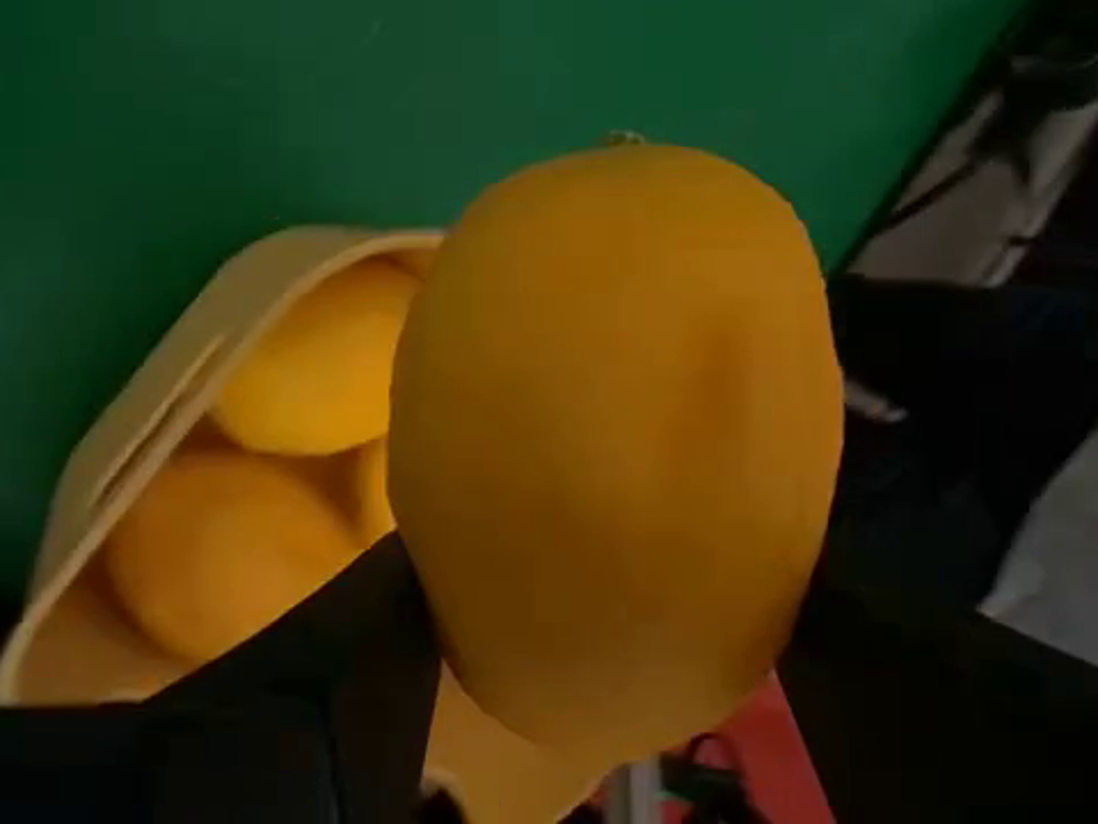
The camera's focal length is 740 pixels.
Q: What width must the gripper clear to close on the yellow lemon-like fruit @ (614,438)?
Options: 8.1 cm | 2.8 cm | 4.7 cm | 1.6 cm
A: 4.7 cm
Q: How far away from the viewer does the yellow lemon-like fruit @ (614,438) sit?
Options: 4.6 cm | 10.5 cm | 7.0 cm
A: 7.0 cm
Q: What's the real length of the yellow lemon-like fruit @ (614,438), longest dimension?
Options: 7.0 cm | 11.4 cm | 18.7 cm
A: 7.0 cm
